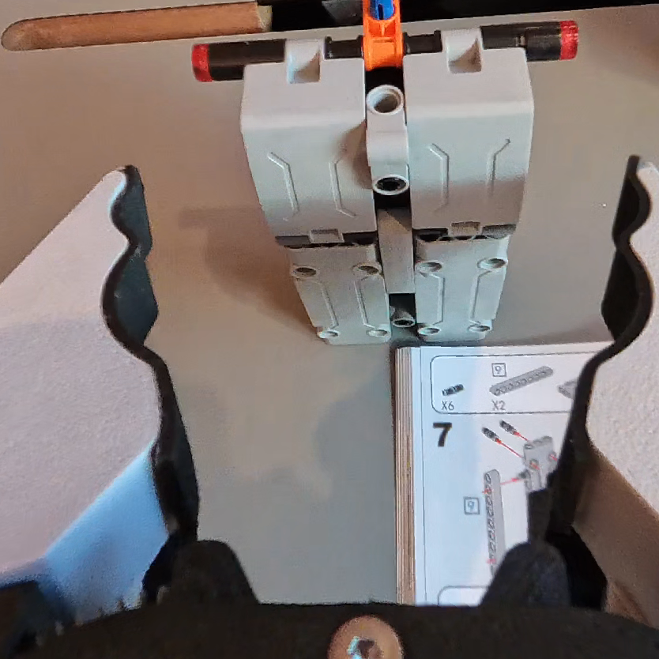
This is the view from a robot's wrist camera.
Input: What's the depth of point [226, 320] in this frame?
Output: about 22.9 centimetres
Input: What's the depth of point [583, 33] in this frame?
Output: about 24.5 centimetres
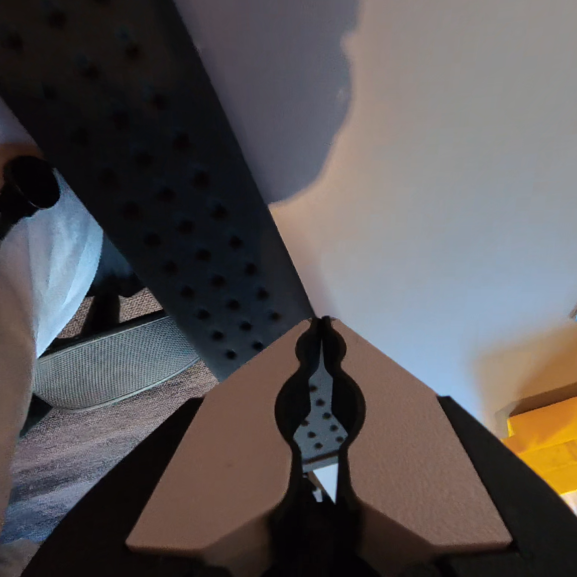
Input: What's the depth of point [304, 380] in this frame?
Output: about 10.6 centimetres
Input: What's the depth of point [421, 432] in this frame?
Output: about 7.9 centimetres
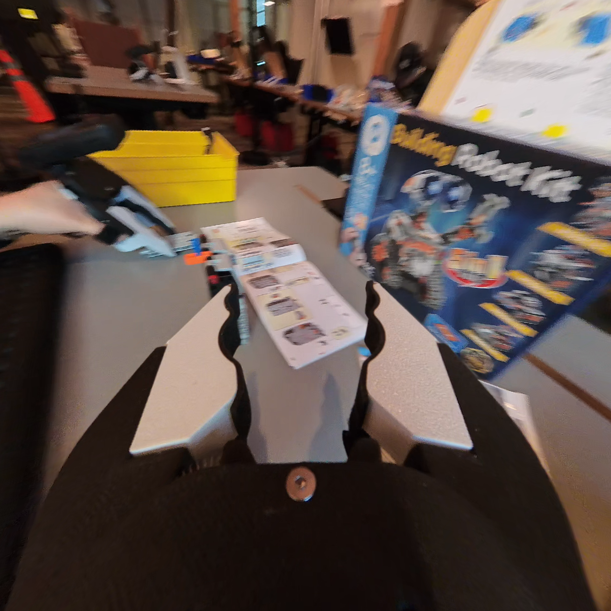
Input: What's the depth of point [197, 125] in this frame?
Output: about 423.4 centimetres
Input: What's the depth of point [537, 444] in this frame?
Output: about 25.4 centimetres
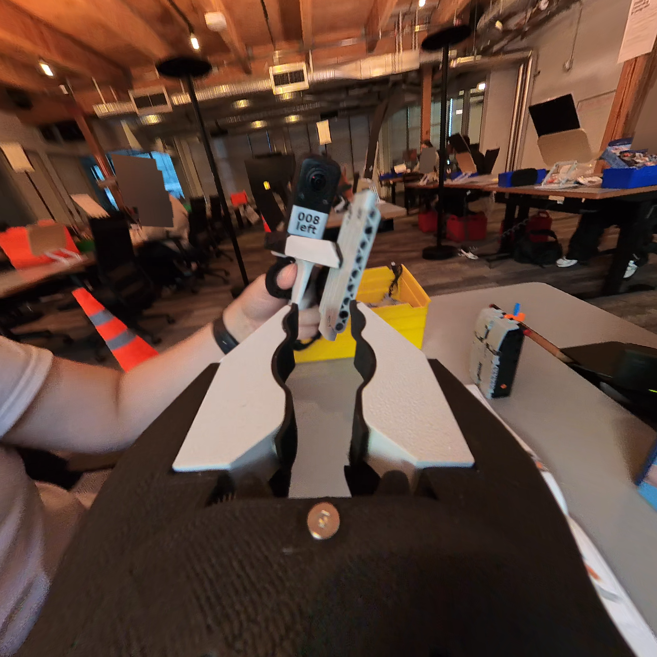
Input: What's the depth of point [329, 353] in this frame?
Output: about 51.4 centimetres
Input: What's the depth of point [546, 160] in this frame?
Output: about 202.6 centimetres
